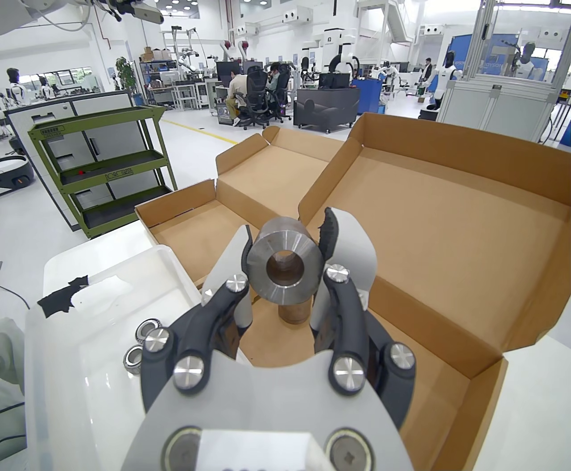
Question: How far is the surface at (163, 236) from where the picture was taken, in meters?
Answer: The camera is 0.50 metres from the surface at (163, 236).

Question: What's the depth of the surface at (259, 116) in this frame, in meters?
Answer: It's about 3.42 metres away.

Question: The surface at (88, 181) — depth, in meters?
Answer: About 1.19 metres.

Question: What's the distance from my viewpoint to the surface at (214, 87), in meters?
Answer: Estimated at 3.93 metres.

Question: Would you say the sleeve at (285, 268) lies more than 0.3 metres from where the camera is?
Answer: no

Question: Depth to the surface at (212, 81), please. Answer in meters.
Answer: Somewhere near 4.01 metres.

Question: Kindly provide the distance between the sleeve at (285, 268) and the surface at (196, 133). Answer in meters.
Answer: 3.78 metres or so.

